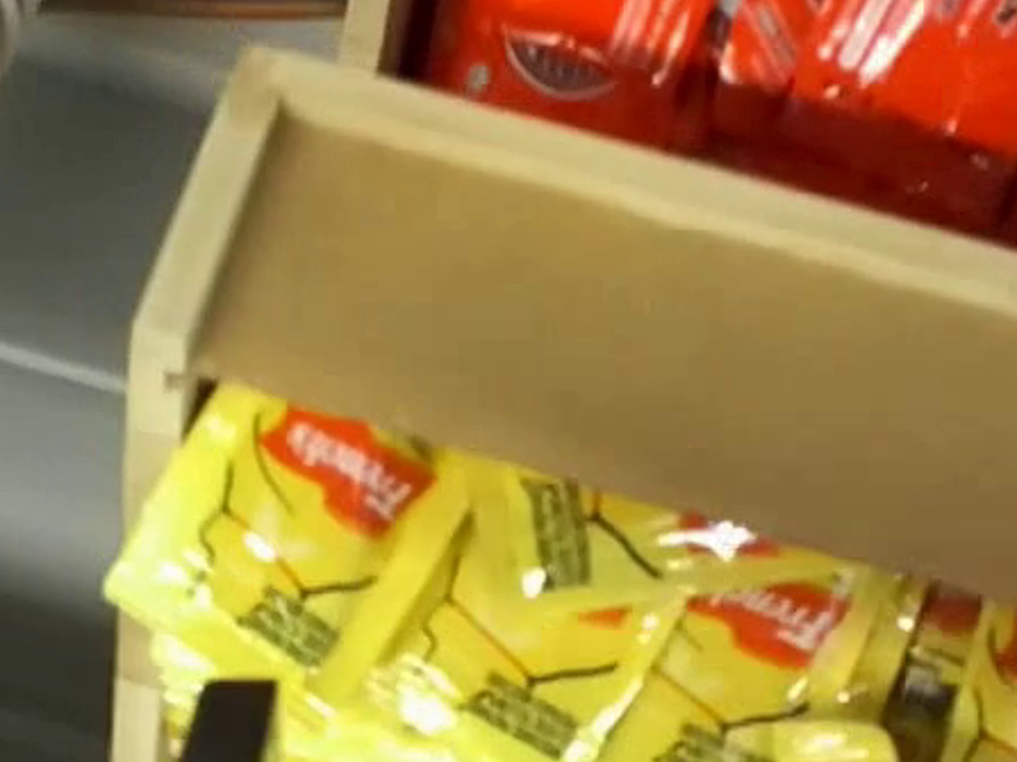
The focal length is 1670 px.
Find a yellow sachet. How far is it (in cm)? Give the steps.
Pixel: (249, 567)
Opposite edges: (194, 651), (338, 416)
Size in the image = √((338 - 194)² + (651 - 416)²) = 276 px
Real size ≈ 4.0 cm
Depth = focal length × real size / size in the image = 1670 × 4.0 / 276 = 24.2 cm
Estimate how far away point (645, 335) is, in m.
0.229
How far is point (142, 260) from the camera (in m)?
0.493
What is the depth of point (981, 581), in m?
0.219
